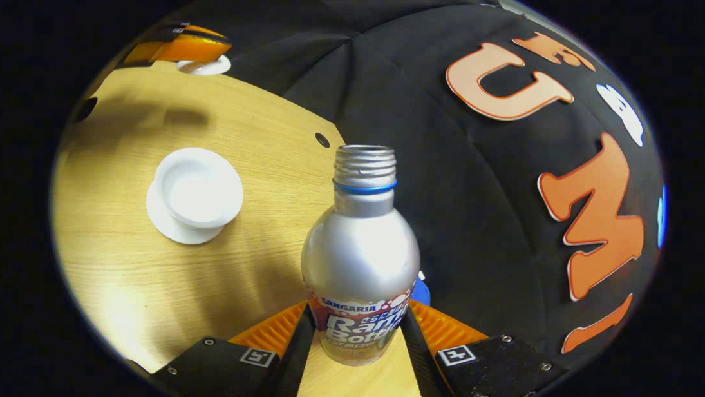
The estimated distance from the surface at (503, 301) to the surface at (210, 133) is 65.9 cm.
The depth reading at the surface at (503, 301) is 29.6 cm.
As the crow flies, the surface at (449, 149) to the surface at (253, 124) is 40.5 cm.
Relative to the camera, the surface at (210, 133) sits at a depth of 25.5 cm.
